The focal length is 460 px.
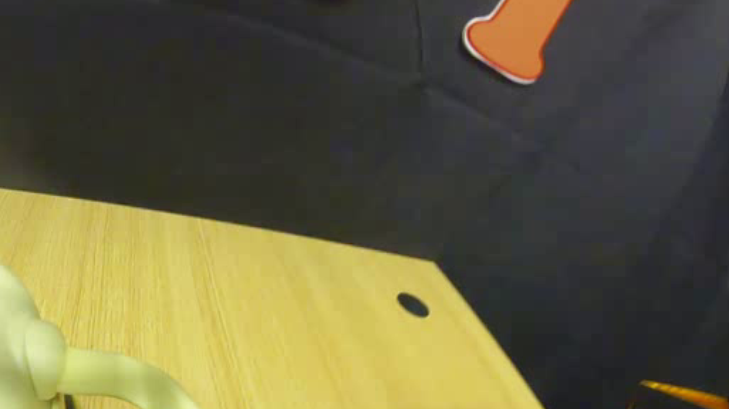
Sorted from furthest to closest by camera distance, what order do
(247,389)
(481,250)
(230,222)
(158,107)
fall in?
(481,250), (230,222), (158,107), (247,389)

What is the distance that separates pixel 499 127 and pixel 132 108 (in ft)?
1.692

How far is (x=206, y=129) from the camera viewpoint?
551mm

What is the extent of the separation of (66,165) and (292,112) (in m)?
0.308

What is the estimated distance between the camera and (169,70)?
0.482 m

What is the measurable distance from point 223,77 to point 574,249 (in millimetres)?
791

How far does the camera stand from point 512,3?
0.551 metres

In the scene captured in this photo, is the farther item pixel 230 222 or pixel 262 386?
pixel 230 222

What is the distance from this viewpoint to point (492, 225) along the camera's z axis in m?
0.809

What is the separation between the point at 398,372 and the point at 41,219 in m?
0.509

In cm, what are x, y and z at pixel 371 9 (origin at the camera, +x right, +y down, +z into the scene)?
(2.7, -26.9, 51.4)

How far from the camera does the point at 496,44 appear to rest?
586 mm

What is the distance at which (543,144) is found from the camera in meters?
0.723

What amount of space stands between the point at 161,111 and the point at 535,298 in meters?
0.887

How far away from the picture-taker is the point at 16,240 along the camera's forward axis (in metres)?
0.416

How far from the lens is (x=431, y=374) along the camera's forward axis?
563 mm

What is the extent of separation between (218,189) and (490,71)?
0.436 metres

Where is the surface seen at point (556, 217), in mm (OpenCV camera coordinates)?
(381, 12, 844)

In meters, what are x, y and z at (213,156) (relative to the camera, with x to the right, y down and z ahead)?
(-0.195, -0.076, 0.580)

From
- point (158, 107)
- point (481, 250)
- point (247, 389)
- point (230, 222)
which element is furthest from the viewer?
point (481, 250)

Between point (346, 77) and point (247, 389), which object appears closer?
point (247, 389)

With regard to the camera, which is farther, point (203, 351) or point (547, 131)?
point (547, 131)

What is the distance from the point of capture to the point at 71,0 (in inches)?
15.10
